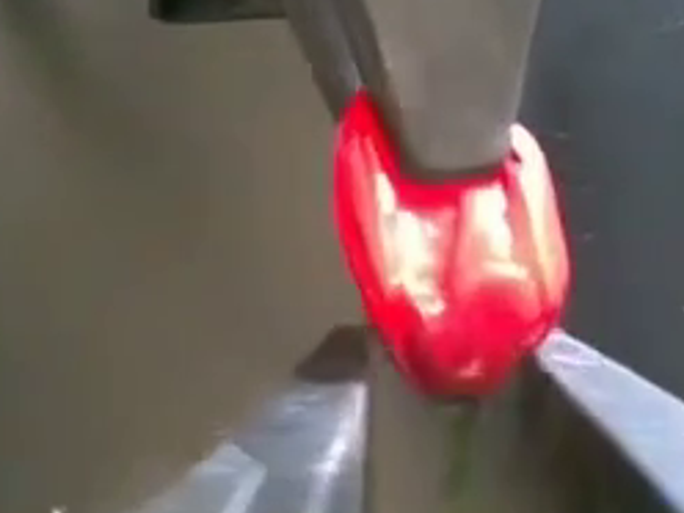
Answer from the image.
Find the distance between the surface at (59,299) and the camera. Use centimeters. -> Approx. 30.9 cm.
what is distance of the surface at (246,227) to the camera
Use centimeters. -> Approx. 30.1 cm.
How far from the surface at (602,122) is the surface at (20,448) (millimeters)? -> Approx. 209 mm.
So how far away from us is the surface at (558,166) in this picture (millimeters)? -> Approx. 277 mm.
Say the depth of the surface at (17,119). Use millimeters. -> Approx. 363 mm.
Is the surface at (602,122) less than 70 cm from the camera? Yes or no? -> Yes.
